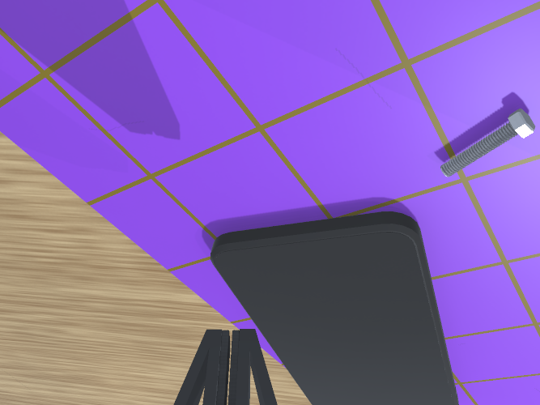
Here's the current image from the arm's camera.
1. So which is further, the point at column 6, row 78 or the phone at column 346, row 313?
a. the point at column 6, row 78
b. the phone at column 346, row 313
b
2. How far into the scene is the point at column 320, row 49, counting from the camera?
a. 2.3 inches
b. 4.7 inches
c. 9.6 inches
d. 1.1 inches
b
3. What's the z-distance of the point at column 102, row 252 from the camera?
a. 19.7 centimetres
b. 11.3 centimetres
a
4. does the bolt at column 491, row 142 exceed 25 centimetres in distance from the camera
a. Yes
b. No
b
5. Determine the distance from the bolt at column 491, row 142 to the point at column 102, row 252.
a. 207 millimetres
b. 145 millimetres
b
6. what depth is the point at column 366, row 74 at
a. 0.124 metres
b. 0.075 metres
a
